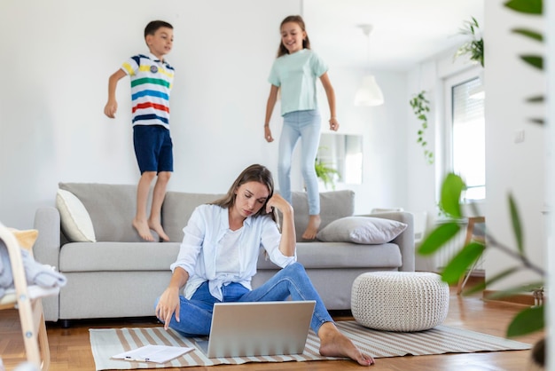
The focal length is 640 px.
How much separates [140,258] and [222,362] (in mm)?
1108

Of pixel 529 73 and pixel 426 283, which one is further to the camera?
pixel 529 73

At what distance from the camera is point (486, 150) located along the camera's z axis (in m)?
4.55

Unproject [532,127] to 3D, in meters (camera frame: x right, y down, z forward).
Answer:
(1.64, -0.37, 4.14)

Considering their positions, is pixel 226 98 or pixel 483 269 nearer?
pixel 226 98

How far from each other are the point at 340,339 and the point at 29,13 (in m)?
3.14

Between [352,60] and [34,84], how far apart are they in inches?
164

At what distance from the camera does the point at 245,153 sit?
4.62 meters

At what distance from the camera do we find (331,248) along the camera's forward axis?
354 centimetres

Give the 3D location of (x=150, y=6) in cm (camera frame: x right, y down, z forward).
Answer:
(-88, -124, 445)

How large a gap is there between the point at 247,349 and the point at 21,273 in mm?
1214

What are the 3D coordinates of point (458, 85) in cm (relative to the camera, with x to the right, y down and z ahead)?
(202, -111, 718)

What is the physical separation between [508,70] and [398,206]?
146 inches

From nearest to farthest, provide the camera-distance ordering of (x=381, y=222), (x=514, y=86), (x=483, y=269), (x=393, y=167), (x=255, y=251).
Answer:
1. (x=255, y=251)
2. (x=381, y=222)
3. (x=514, y=86)
4. (x=483, y=269)
5. (x=393, y=167)

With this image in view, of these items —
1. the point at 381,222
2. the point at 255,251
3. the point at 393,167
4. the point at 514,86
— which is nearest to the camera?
the point at 255,251

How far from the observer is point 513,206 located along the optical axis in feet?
1.31

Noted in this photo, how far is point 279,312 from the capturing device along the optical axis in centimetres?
227

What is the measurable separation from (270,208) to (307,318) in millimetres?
530

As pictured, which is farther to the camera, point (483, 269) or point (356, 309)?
point (483, 269)

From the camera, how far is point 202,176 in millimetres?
4520

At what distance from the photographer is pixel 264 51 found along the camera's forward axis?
4.70 m

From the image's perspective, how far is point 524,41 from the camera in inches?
165

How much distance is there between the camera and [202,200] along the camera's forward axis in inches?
157
